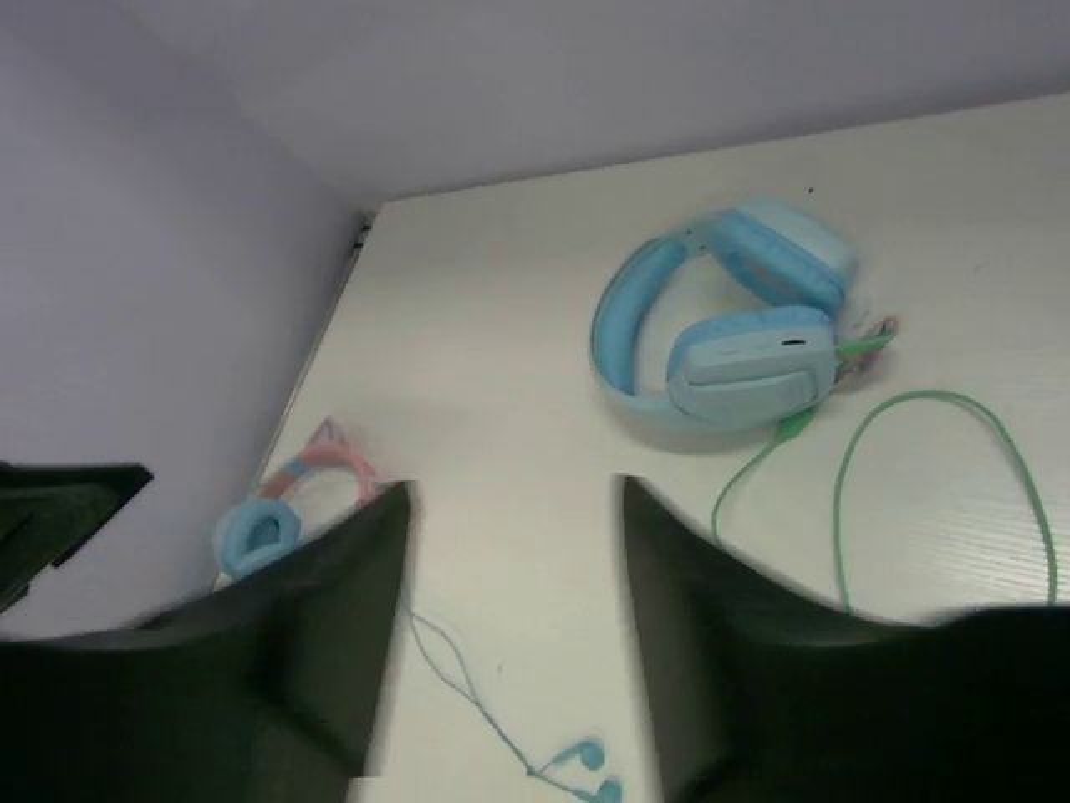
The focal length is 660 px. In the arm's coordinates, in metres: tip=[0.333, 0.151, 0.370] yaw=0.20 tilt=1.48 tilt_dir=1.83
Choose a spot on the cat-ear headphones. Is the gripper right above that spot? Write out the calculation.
Cat-ear headphones: at (744, 368)
Where the gripper would land: (838, 704)
Gap right in the picture ≈ 0.007 m (measured parallel to the ground, though from here the point appears left of the landing spot)
Gap up in the picture ≈ 0.187 m
Picture right, in the arm's axes = (cos(yaw), sin(yaw)) = (cos(0.20), sin(0.20)) = (0.980, 0.199)
Picture up, in the arm's axes = (-sin(yaw), cos(yaw)) = (-0.199, 0.980)
Move = gap right · picture right + gap up · picture up = 0.007 · (0.980, 0.199) + 0.187 · (-0.199, 0.980) = (-0.030, 0.185) m
Target = tip + move = (0.333, 0.151) + (-0.030, 0.185) = (0.303, 0.336) m
Length of the move = √((-0.030)² + 0.185²) = 0.187 m
Lined up (within 0.02 m)? 0.187 ≥ 0.02, so no
